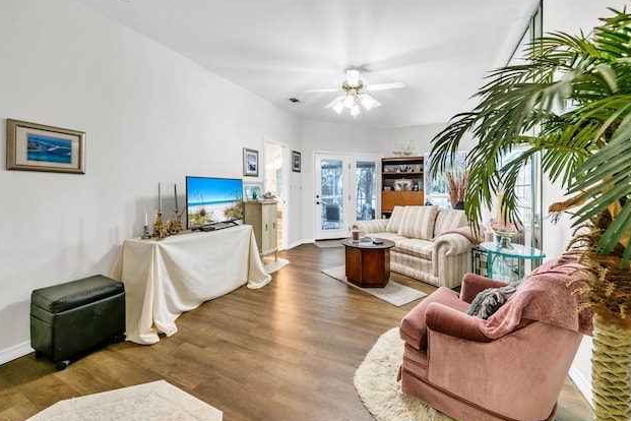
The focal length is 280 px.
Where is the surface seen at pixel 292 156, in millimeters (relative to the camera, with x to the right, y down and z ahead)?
(-493, -1145, 5822)

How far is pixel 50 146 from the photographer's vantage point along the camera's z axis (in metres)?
2.19

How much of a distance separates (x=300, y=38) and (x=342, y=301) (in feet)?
9.32

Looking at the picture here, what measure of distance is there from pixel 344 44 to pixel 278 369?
312 cm

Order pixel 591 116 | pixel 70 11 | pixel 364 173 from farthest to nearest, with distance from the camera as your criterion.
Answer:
pixel 364 173 > pixel 70 11 > pixel 591 116

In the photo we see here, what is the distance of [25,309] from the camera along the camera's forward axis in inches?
82.0

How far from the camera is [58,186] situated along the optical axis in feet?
7.38

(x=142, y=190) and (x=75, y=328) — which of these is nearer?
(x=75, y=328)

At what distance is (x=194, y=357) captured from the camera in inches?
80.9

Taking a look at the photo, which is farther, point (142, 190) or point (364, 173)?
point (364, 173)

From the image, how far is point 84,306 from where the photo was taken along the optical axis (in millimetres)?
2014

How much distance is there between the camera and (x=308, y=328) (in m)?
2.48

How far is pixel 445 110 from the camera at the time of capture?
18.2ft

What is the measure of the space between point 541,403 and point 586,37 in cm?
200

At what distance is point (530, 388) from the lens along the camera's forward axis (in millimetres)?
1225

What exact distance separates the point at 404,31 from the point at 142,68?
2.71 m

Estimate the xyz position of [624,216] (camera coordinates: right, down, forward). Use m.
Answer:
(0.63, 0.01, 0.57)

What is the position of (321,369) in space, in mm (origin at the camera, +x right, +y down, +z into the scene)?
(42, 1100, 1914)

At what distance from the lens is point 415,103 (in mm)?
5052

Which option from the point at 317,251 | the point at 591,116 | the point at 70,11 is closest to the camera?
the point at 591,116

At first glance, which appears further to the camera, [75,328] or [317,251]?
[317,251]

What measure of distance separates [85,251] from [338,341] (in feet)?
7.69

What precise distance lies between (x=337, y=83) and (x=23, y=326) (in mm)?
4271
